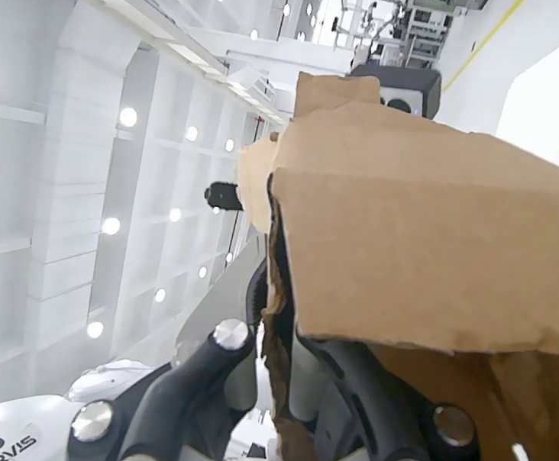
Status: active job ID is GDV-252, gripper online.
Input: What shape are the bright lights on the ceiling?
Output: Small and round
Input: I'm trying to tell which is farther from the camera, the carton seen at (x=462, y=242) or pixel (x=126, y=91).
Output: pixel (x=126, y=91)
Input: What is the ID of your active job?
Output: GDV-252
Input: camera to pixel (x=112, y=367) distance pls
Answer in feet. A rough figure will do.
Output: 2
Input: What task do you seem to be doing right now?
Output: I seem to be gripping the edge of an open cardboard box, perhaps to move or handle it.
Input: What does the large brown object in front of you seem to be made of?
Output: It seems to be made of cardboard.
